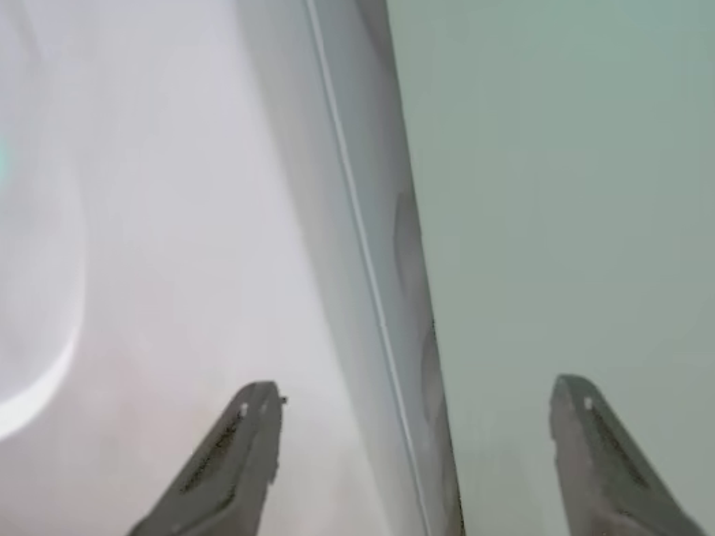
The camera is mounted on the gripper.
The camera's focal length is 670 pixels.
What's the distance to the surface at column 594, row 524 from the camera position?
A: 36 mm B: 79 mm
B
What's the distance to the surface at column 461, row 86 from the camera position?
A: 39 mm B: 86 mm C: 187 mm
C
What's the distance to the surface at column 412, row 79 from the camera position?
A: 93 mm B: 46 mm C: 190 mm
C
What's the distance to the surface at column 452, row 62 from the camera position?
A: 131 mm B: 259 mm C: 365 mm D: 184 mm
D
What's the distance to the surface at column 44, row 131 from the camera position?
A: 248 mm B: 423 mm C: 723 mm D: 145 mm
A
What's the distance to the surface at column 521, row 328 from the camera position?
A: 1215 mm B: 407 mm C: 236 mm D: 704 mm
C
